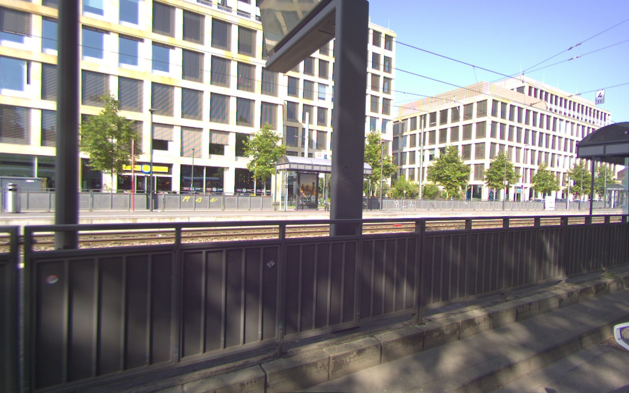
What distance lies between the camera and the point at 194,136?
3324cm

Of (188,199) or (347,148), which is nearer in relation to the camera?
(347,148)

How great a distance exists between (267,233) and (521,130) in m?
68.9

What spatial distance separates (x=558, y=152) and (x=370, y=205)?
71330 millimetres

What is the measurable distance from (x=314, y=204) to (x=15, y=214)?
13.3 metres

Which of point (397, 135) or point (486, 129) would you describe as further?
point (397, 135)

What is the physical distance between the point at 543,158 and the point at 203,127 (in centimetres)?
6999

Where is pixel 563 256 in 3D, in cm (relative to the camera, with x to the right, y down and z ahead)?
(352, 80, 461)

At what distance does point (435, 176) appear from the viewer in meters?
43.8

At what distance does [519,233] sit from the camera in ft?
31.0

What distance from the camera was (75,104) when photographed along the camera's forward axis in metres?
28.0

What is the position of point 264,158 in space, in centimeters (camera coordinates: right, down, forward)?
(-468, -350, 2905)

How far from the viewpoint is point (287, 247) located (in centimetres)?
604

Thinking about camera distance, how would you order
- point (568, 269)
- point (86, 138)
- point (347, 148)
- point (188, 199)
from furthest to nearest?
point (86, 138) → point (188, 199) → point (568, 269) → point (347, 148)

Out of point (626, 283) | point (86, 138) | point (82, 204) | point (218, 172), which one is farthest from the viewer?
point (218, 172)

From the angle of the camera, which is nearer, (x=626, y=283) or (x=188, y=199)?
(x=626, y=283)

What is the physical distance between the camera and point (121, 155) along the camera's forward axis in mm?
24443

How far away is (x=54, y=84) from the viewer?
1.76 meters

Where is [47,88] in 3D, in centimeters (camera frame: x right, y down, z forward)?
(-146, -58, 175)

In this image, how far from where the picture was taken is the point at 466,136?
203 feet

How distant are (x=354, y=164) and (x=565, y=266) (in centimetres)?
398

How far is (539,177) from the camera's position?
56430 mm

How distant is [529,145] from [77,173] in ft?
245
